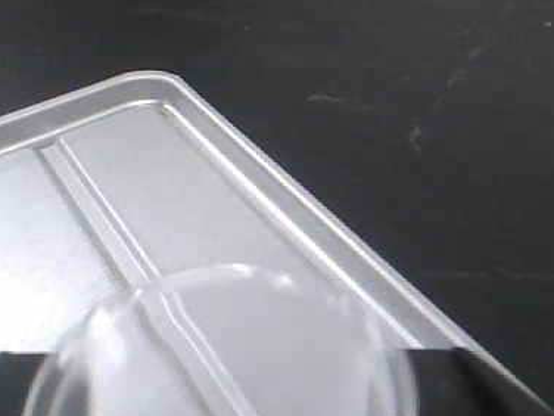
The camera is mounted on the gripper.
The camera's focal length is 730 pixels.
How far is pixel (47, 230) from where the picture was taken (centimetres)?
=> 20.4 centimetres
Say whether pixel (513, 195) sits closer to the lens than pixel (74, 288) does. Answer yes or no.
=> No
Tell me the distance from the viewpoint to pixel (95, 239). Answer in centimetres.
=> 20.1 centimetres
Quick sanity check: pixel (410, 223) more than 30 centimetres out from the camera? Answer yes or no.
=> No
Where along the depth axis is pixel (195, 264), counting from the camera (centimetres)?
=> 19.2 centimetres
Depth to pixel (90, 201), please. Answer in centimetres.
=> 21.4 centimetres
